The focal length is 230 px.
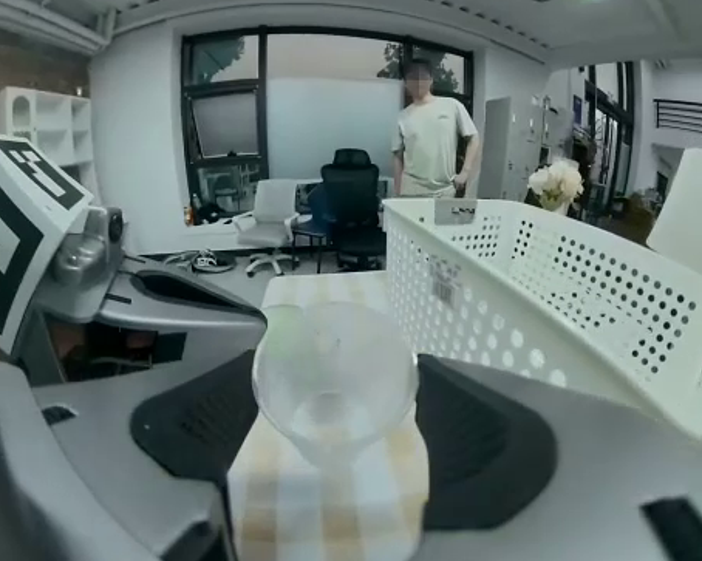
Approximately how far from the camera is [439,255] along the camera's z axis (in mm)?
186

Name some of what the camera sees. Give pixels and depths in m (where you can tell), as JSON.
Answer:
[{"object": "clear glass cup", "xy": [333, 376]}, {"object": "person", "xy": [435, 144], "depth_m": 1.237}]

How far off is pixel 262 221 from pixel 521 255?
2.329 meters

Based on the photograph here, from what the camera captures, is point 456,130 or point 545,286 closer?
point 545,286

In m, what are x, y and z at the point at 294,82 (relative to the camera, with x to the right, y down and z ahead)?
(-0.619, -2.166, 1.980)

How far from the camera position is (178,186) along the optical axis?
199.8 cm

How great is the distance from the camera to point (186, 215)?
7.188 feet

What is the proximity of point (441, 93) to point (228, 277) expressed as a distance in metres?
3.266

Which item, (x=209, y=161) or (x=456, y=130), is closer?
(x=456, y=130)

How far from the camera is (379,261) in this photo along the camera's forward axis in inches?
93.49

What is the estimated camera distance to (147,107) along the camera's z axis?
4.888ft

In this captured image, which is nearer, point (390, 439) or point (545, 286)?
point (390, 439)

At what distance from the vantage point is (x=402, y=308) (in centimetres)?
29.6

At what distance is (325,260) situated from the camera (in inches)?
96.14

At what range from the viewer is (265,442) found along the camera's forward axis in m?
0.228

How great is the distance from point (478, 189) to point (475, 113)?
998 millimetres

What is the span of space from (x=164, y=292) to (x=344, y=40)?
3.172 m

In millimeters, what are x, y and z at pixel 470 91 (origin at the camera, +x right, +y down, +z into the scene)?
(1592, -2357, 2233)
